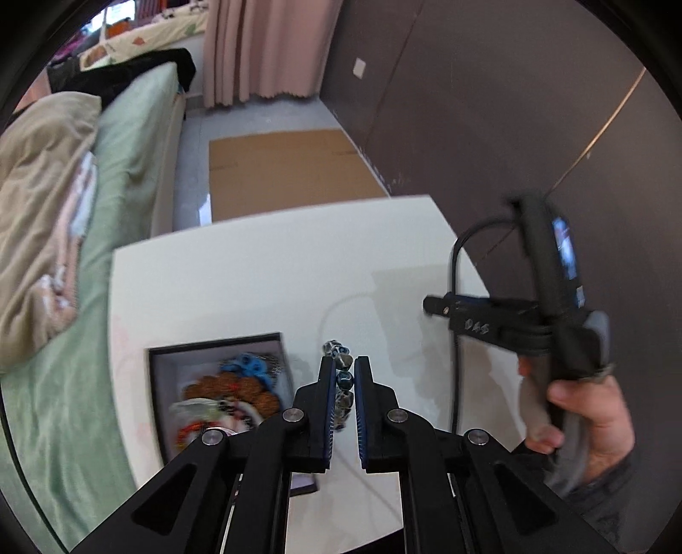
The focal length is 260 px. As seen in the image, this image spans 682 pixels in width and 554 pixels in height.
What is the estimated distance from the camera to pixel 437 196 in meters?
0.776

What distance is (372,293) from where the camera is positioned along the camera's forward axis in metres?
0.274

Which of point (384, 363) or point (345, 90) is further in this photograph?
point (345, 90)

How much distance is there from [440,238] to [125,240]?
1.493ft

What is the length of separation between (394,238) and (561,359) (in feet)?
0.773

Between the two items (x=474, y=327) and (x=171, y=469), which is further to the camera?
(x=474, y=327)

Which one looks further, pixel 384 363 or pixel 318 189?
pixel 318 189

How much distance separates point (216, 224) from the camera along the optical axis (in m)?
0.268

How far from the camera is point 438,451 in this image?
0.197 feet

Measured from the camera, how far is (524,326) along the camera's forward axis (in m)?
0.133

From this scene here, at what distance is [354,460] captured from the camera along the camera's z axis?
197 mm

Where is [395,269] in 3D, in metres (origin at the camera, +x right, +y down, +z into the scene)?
(0.060, -0.031, 0.293)

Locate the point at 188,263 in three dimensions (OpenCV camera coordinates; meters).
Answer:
(-0.163, -0.035, 0.240)

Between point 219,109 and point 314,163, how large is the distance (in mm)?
779

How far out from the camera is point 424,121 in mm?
705

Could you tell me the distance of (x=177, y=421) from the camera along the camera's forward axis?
0.510 ft

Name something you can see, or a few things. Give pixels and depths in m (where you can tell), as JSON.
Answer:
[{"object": "green bed", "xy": [128, 171]}, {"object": "open black jewelry box", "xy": [217, 397], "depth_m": 0.171}, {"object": "blue-grey beaded bracelet", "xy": [343, 380]}, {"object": "white table", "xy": [256, 290], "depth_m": 0.247}]

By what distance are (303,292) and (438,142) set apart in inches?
28.87
